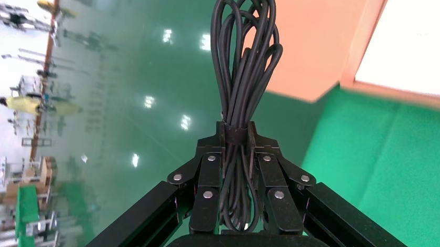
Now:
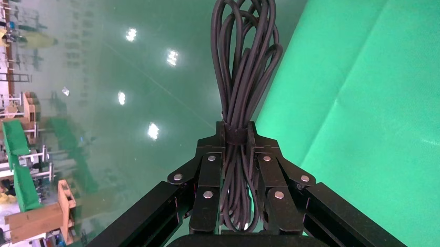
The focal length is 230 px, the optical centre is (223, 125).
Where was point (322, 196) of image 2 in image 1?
on the gripper
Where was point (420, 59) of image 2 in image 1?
[429, 188]
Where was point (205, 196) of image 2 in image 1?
on the gripper
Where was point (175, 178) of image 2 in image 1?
on the gripper
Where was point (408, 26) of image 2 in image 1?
[411, 157]
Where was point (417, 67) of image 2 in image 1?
[428, 195]
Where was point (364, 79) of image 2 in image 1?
[378, 199]
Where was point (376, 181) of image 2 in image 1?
out of view
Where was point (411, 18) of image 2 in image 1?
[411, 151]
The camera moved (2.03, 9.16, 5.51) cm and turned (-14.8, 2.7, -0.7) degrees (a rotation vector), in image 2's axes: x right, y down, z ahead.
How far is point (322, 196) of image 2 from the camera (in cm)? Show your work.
Same point in image 1: it moves with the camera, so can't triangulate
Depth by eye ≈ 9.6 cm
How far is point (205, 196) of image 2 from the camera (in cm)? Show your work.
Same point in image 1: it moves with the camera, so can't triangulate
Depth by eye ≈ 9.4 cm
